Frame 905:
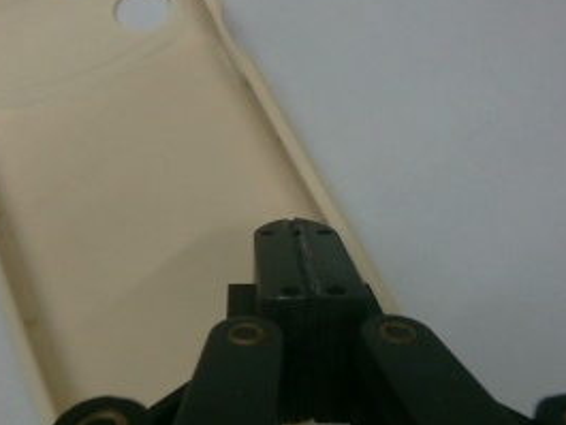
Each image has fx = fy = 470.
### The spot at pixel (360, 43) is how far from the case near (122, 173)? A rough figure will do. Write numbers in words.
eight centimetres

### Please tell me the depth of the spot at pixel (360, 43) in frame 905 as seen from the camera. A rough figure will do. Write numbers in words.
fourteen centimetres

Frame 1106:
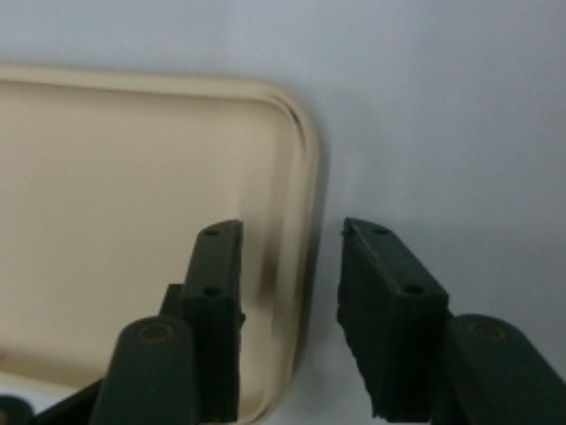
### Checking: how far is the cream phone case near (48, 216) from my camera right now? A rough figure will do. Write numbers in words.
twelve centimetres

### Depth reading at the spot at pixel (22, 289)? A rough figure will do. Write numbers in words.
twelve centimetres

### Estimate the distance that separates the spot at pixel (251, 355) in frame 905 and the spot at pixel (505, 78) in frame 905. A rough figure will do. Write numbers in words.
thirteen centimetres

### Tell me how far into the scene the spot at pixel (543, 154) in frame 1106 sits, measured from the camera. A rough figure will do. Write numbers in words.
ten centimetres

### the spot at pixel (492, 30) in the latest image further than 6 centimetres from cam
yes

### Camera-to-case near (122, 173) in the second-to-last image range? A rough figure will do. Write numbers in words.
twelve centimetres

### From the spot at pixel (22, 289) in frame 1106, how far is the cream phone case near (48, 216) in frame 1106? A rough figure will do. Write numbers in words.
two centimetres

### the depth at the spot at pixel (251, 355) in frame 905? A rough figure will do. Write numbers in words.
five centimetres

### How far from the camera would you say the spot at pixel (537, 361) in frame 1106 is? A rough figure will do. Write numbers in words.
six centimetres

